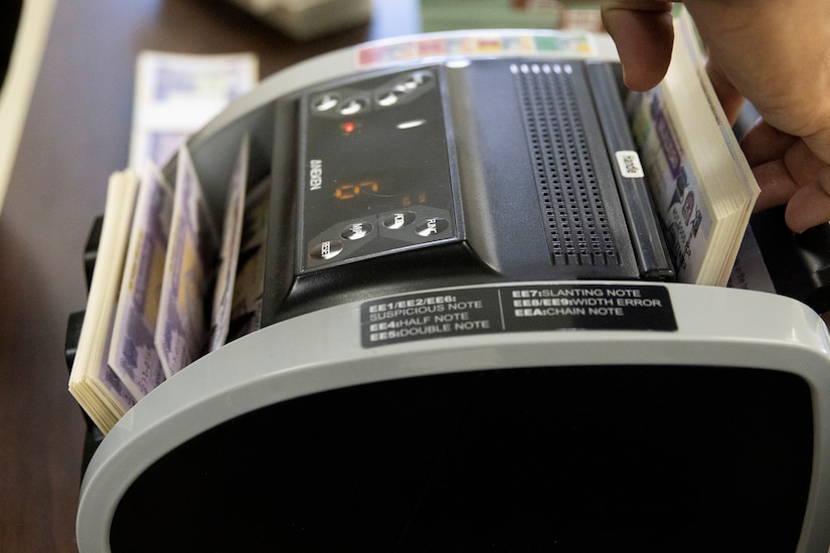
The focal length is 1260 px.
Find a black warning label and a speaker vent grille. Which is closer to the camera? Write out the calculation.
Black warning label: at (517, 311), depth ≈ 41.5 cm
Speaker vent grille: at (562, 166), depth ≈ 48.1 cm
Depths: 41.5 < 48.1
Closer to the camera: black warning label
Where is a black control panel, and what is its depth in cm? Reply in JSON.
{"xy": [373, 168], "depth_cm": 48.1}
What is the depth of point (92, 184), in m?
0.628
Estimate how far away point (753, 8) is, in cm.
38.2
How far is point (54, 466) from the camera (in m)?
0.524
